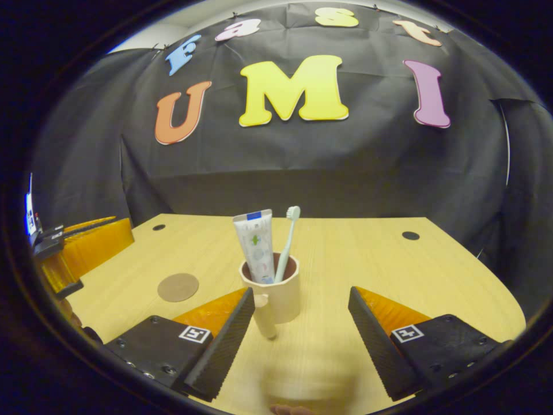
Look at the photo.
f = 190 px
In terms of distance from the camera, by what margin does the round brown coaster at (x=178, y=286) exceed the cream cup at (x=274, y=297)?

4.4 inches farther.

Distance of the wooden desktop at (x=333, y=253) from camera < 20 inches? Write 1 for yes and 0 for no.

1

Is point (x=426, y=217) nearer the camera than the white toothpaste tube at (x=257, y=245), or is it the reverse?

The white toothpaste tube at (x=257, y=245), I think.

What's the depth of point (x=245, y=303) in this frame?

Maybe 4.7 inches.

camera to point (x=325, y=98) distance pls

About 18.2 inches from the camera.

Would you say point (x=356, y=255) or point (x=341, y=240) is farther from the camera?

I'd go with point (x=341, y=240).

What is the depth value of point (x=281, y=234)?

I'd estimate 19.6 inches.

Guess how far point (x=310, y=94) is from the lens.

Roughly 18.5 inches.

